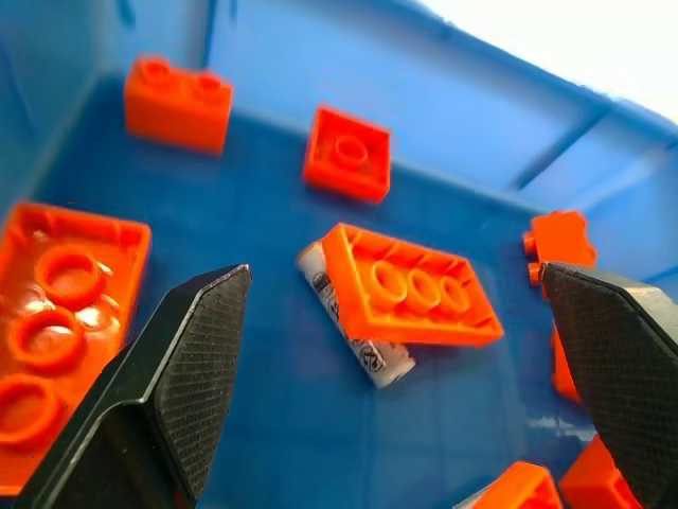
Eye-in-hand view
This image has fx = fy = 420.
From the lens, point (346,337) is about 149 mm away.
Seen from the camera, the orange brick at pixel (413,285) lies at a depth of 154 mm.
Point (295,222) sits 170 mm from the camera.
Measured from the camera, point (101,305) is 113 mm away.
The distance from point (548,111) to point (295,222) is 125 mm.
